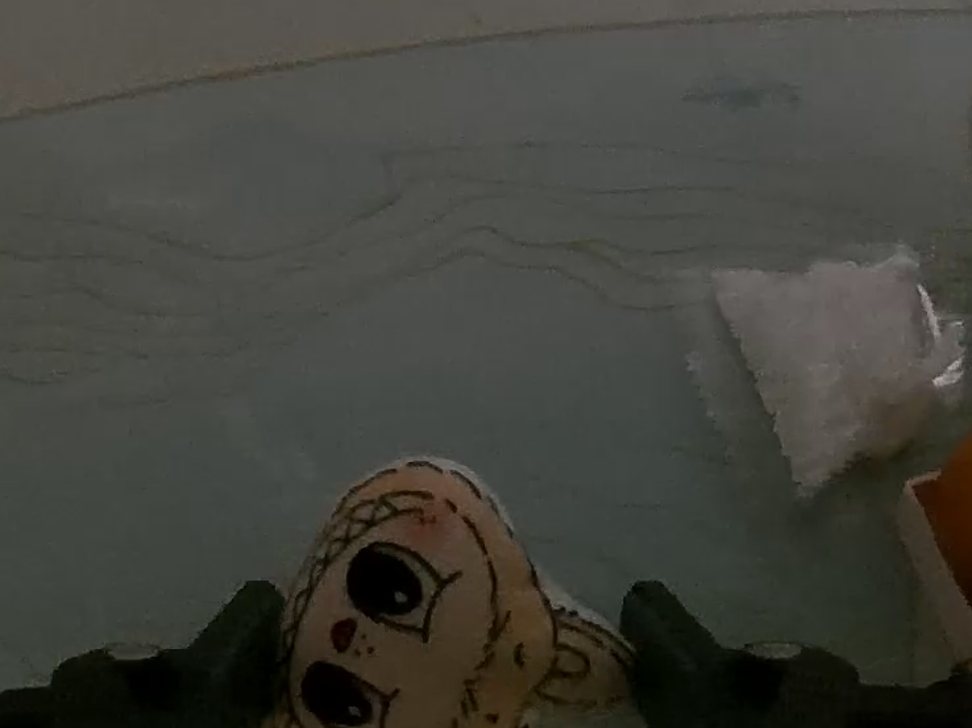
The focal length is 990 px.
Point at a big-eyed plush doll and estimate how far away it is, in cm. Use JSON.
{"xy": [431, 657], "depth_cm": 12.9}
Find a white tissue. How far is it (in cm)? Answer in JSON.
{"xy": [847, 349], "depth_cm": 18.8}
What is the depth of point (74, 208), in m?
0.240
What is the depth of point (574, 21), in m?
0.299
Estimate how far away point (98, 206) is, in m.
0.240
